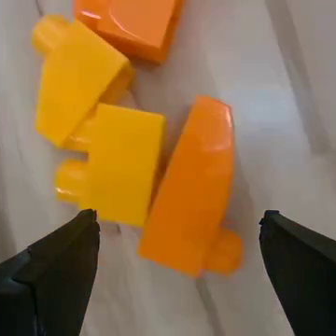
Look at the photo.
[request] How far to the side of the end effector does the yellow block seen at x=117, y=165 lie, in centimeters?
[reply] Left 3.1 centimetres
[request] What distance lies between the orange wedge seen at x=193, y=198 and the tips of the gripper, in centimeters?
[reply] 5.6 centimetres
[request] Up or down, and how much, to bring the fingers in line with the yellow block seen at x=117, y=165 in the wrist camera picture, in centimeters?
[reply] Up 0.1 centimetres
